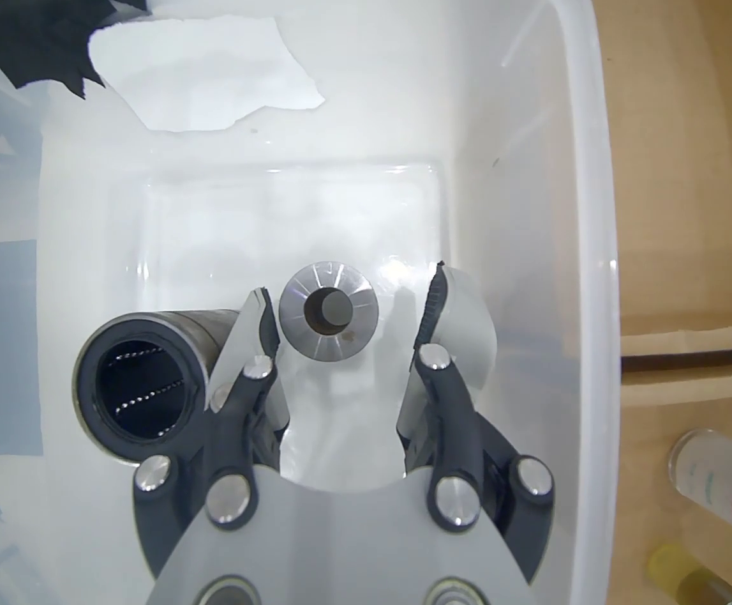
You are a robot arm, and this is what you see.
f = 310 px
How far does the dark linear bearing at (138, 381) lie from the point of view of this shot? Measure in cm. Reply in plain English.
Seen from the camera, the dark linear bearing at (138, 381) lies at a depth of 11.6 centimetres.
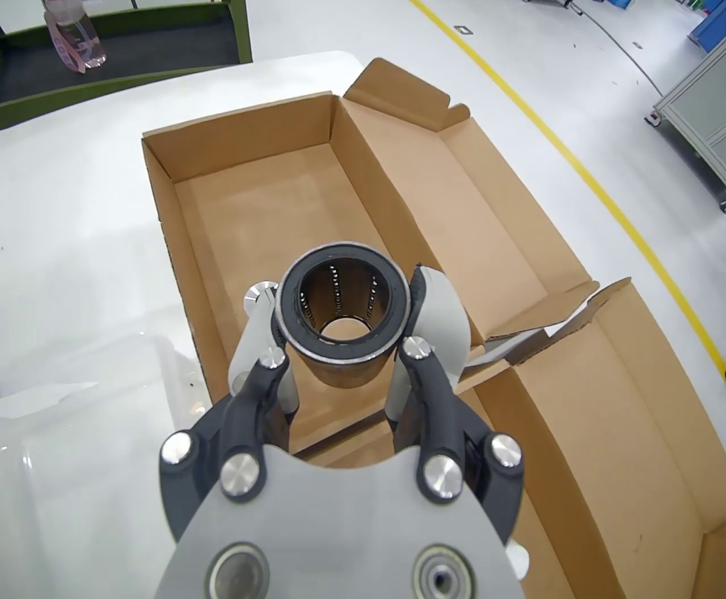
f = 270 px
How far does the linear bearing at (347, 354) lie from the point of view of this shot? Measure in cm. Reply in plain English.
Seen from the camera, the linear bearing at (347, 354) lies at a depth of 9.9 centimetres.
